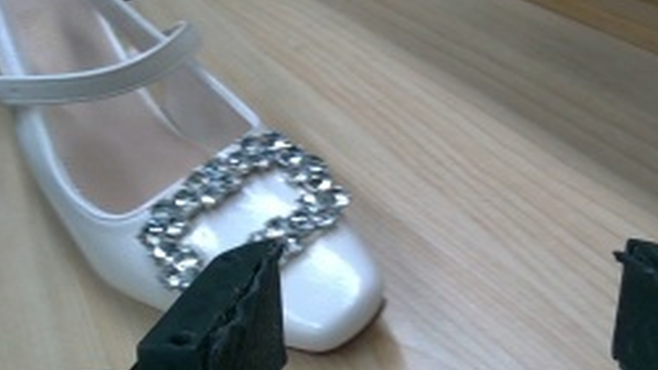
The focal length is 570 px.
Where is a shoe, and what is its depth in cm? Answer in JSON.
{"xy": [166, 195], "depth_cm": 17.1}
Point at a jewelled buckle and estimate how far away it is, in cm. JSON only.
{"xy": [263, 153], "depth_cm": 17.6}
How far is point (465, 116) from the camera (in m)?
0.252
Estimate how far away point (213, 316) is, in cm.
7.3
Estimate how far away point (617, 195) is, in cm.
20.6
